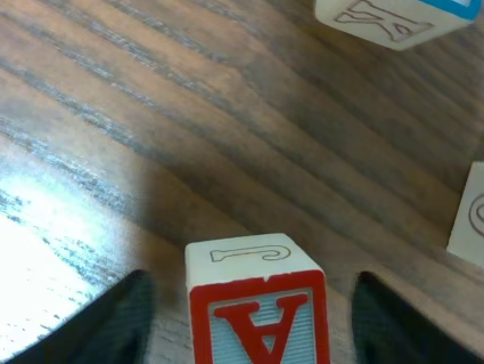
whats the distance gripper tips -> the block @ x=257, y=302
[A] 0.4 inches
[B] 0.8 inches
[B] 0.8 inches
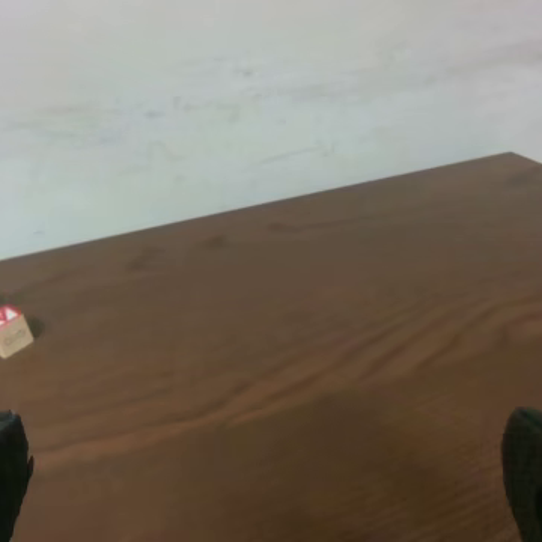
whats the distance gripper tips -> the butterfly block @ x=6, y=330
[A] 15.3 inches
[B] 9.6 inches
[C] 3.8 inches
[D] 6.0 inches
[A] 15.3 inches
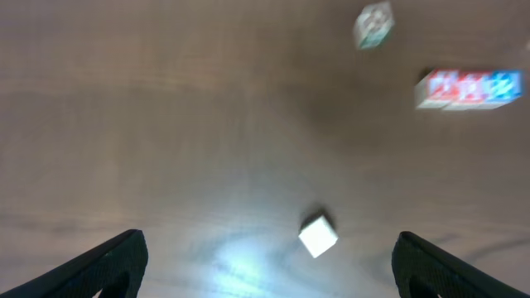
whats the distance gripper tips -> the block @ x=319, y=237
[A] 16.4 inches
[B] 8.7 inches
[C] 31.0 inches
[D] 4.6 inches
[B] 8.7 inches
